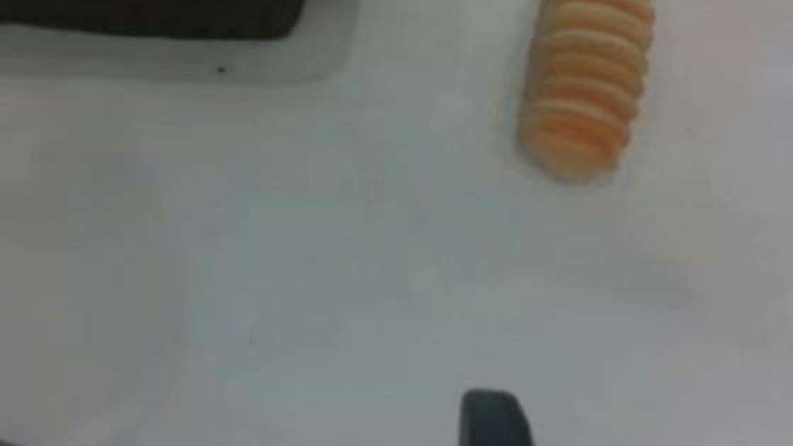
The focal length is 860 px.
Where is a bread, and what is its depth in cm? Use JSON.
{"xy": [596, 19], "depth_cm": 47.9}
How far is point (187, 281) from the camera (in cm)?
47.7
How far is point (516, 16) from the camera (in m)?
0.530
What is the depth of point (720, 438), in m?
0.431
